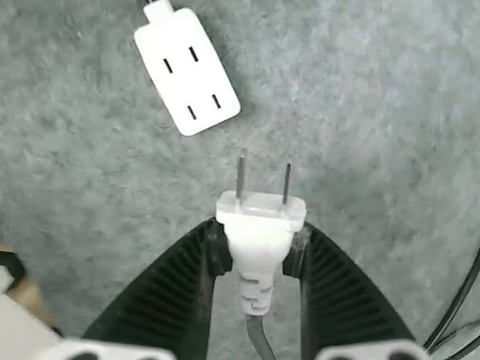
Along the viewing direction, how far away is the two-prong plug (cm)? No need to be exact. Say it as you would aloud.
eleven centimetres
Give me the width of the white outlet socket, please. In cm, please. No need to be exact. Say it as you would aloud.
three centimetres
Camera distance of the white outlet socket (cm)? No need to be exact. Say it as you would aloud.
seventeen centimetres
